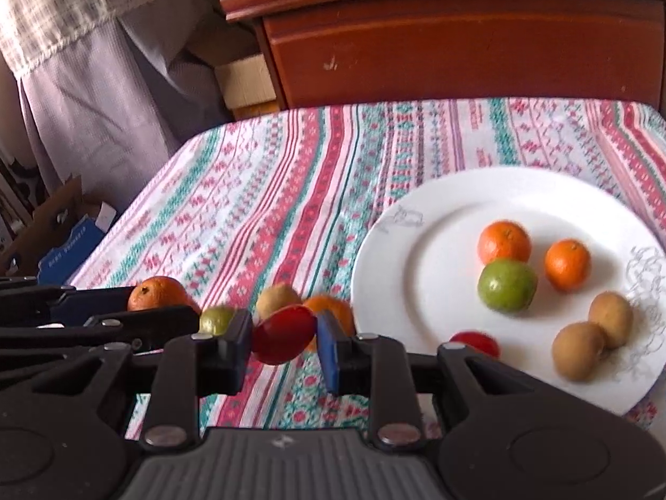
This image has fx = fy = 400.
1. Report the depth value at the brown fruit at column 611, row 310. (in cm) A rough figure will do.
14 cm
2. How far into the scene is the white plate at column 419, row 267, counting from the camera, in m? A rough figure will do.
0.23 m
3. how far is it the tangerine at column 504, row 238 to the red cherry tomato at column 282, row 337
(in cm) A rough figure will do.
14 cm
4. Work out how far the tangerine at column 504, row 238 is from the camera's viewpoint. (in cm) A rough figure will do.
20 cm
